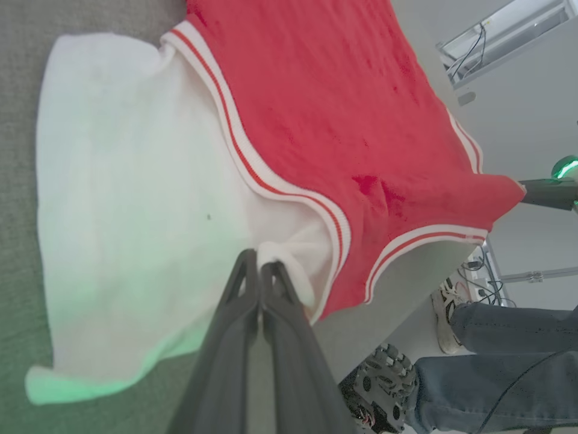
Distance from camera: which is greater, point (35, 35) or point (171, 53)?
Answer:
point (171, 53)
